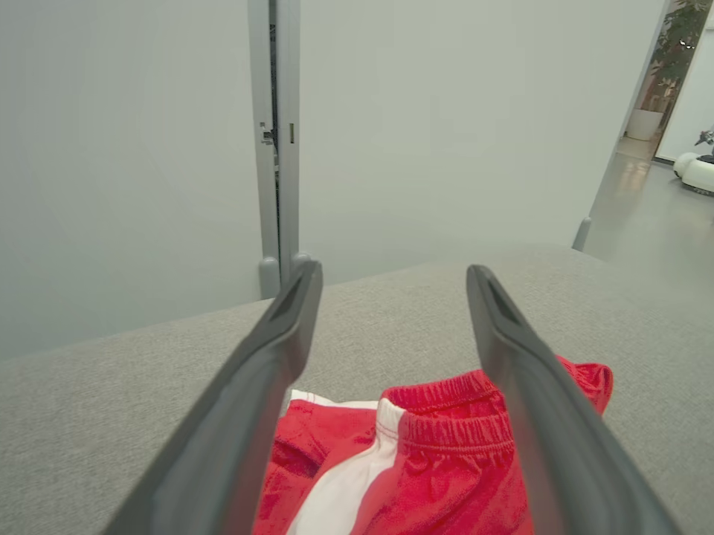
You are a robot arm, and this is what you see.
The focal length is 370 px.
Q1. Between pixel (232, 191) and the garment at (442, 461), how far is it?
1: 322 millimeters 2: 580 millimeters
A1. 2

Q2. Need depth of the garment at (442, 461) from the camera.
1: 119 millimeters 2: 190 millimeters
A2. 2

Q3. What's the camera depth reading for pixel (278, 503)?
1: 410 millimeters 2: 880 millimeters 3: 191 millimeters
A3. 3

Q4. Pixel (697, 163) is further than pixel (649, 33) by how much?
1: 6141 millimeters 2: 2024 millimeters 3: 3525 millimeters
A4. 2

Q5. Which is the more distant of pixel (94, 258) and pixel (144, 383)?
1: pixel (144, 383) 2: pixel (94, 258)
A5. 2

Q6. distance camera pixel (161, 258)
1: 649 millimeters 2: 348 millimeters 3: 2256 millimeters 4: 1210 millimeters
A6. 1

